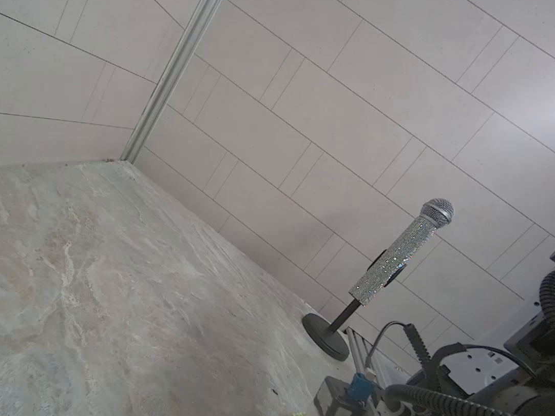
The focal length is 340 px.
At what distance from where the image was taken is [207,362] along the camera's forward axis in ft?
1.398

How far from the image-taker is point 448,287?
2.957ft

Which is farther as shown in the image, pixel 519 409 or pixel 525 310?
pixel 525 310

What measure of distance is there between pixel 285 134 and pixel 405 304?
19.13 inches

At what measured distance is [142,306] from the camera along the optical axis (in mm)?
425

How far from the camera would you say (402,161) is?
2.796 feet

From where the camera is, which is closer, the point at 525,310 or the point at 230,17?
the point at 230,17

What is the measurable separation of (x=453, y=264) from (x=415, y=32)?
1.585ft

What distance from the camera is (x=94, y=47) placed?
0.530 meters

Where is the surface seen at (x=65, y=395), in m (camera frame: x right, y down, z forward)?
(-0.186, 0.155, 0.264)

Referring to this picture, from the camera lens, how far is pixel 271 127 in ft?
2.772

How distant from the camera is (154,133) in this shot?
0.855 m

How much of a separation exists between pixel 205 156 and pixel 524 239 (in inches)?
28.63

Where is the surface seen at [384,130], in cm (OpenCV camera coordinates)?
(22.3, -15.8, 84.1)

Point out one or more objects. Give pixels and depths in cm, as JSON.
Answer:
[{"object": "microphone", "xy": [399, 257], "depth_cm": 68.2}]

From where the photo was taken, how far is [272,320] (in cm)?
65.0

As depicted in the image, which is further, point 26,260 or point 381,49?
point 381,49

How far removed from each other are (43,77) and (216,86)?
0.427m
